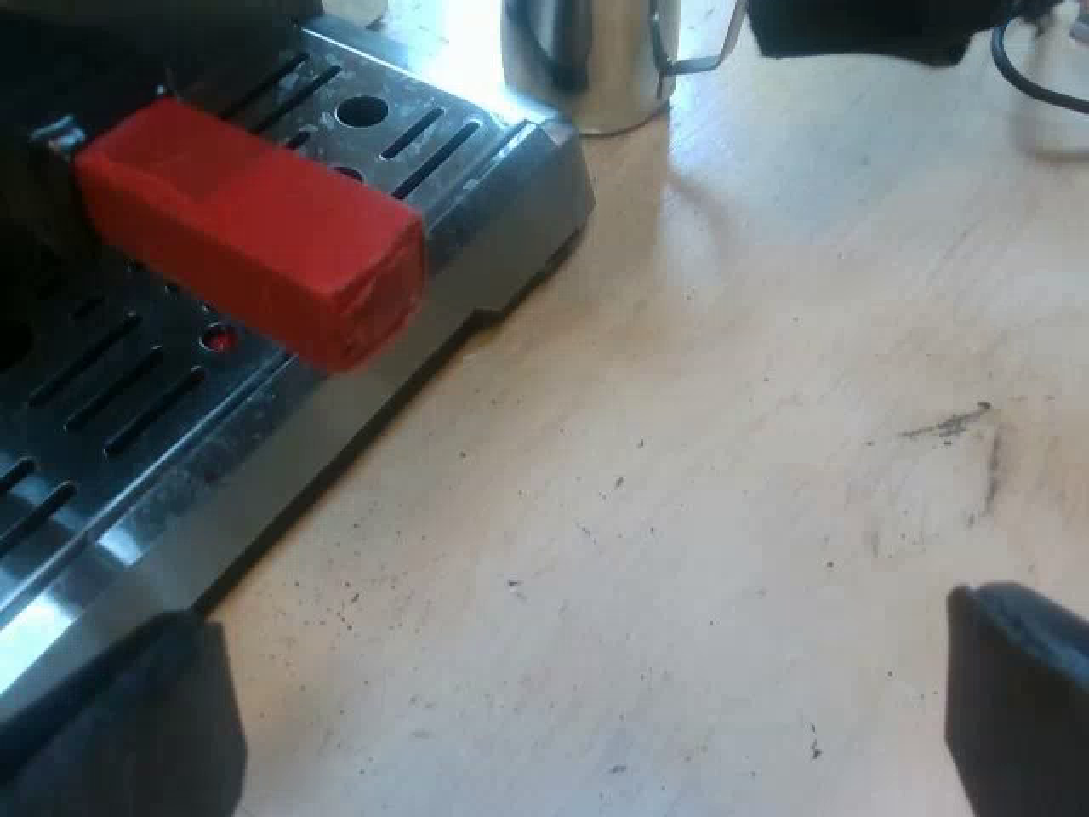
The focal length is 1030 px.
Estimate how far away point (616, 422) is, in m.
0.367
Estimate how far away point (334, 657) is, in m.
0.311
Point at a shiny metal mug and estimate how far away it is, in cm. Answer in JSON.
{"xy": [596, 60], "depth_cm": 43.5}
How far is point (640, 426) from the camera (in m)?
0.367
